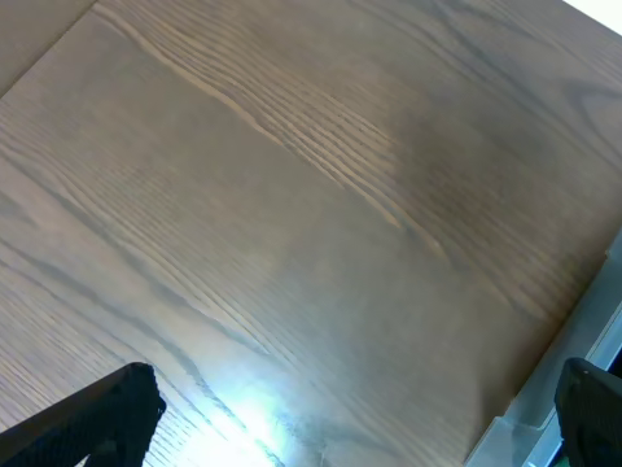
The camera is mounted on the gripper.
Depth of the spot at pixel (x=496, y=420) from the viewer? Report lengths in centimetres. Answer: Close to 39.3 centimetres.
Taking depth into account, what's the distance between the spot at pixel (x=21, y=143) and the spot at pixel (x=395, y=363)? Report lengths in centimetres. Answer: I get 47.6 centimetres.
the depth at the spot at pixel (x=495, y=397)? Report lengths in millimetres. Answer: About 399 millimetres.
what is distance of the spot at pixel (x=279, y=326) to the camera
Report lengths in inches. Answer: Its depth is about 17.0 inches.
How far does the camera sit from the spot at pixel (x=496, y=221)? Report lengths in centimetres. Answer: 43.5 centimetres, roughly.
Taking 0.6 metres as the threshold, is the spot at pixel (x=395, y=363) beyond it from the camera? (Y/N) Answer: N
